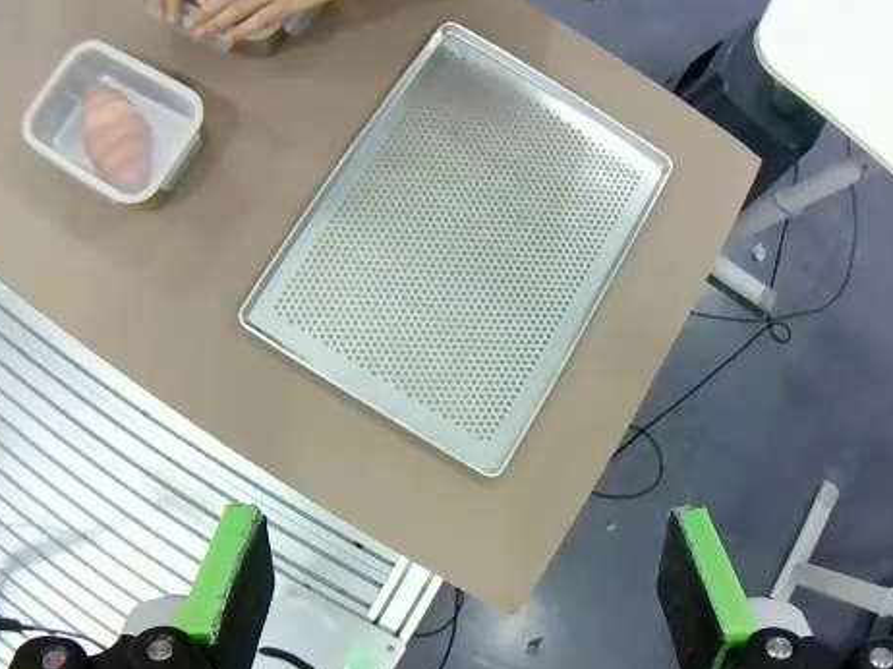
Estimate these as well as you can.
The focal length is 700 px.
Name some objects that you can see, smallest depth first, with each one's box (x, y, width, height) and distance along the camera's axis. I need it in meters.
1. brown bread roll: [83, 83, 68, 110]; 0.675 m
2. perforated metal tray: [240, 23, 431, 453]; 0.721 m

